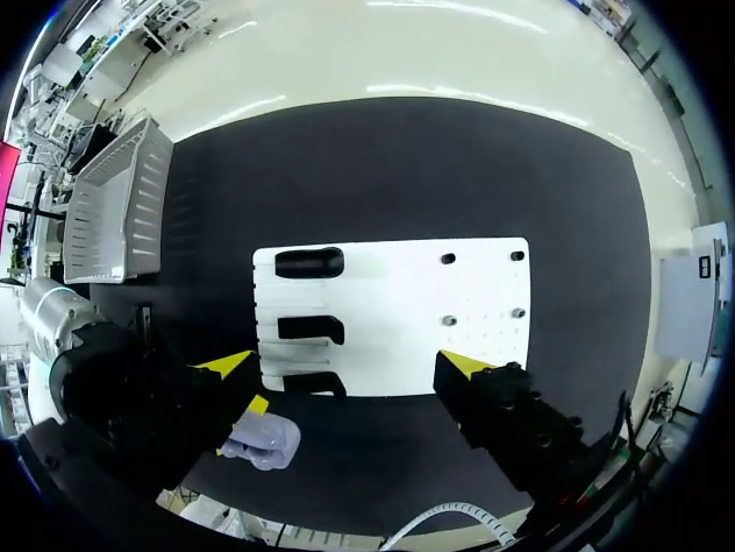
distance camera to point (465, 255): 0.23m.
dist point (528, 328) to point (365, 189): 0.23m.
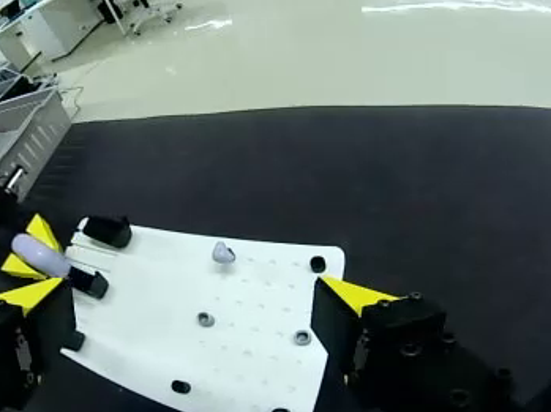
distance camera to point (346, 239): 0.29m.
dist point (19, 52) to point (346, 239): 4.80m.
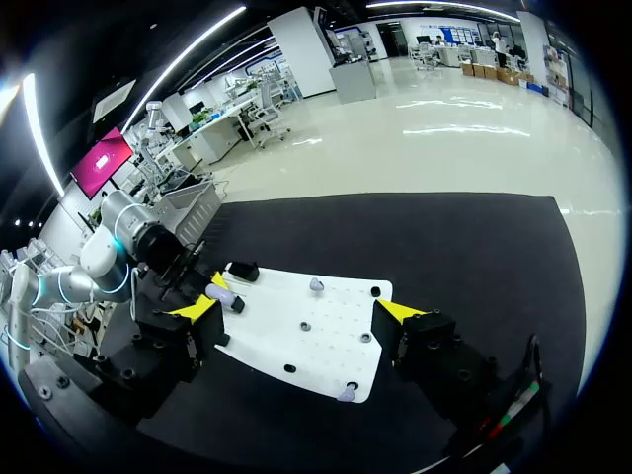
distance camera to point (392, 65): 4.61m.
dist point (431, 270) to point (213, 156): 4.19m.
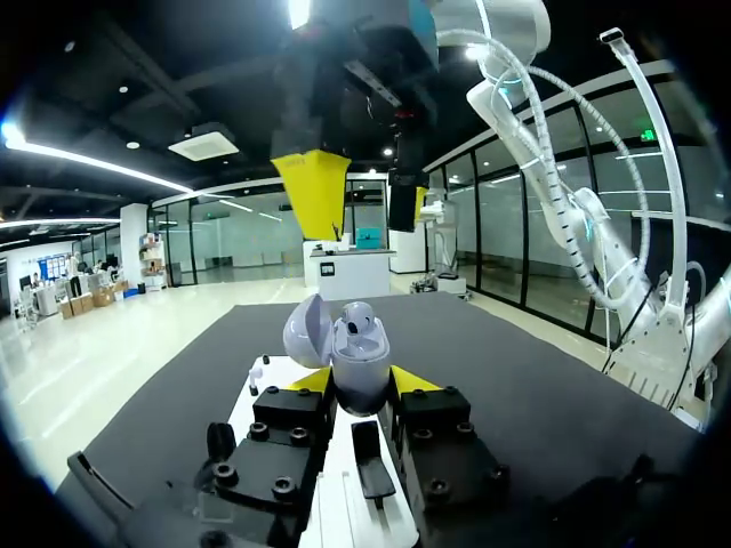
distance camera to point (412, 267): 4.76m.
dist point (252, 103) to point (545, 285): 4.21m.
